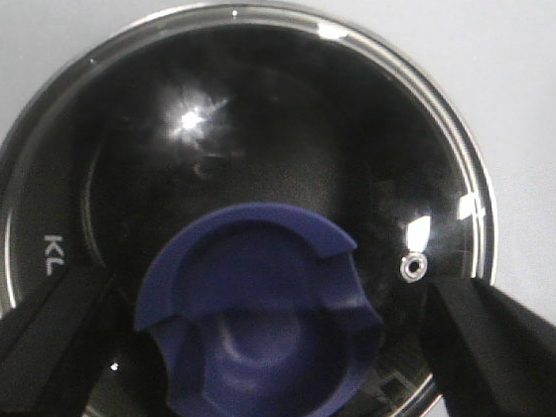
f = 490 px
Operator: Identify the one closer to the camera: point (470, 158) or point (92, 25).
Robot: Going with point (470, 158).
Operator: When you look at this photo, can you tell me which of the two, point (499, 358) or point (269, 397), is positioned farther away from the camera that took it?
Robot: The more distant is point (269, 397).
Operator: From the camera's point of view, is point (256, 315) more than 20 centimeters away? True or false?
Robot: False.
Operator: how far point (470, 158) from point (78, 327)
Use cm. A rough figure will do.
Robot: approx 13 centimeters
Operator: Distance from camera to point (78, 327): does it exceed 5 centimeters? True or false?
Robot: True.
Operator: Tell me how far into the scene point (73, 385) sits, measured from the camera. Use cm. A rough figure will do.
Robot: It's 9 centimeters away.
Operator: In the actual world, point (256, 315) is how far from point (73, 385) in cm? A rough figure will do.
Robot: Best guess: 4 centimeters.
